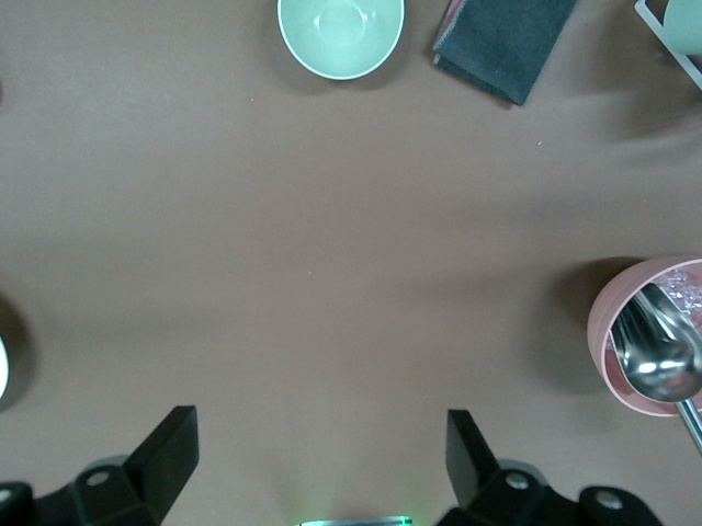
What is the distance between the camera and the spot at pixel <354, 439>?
It's 24.1 in away.
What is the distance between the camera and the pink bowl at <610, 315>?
It's 18.5 in away.
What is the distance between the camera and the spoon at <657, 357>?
It's 19.9 in away.
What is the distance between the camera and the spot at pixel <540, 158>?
It's 19.7 in away.
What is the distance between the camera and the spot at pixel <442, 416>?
It's 23.8 in away.
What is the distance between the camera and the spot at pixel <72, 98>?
It's 18.4 in away.
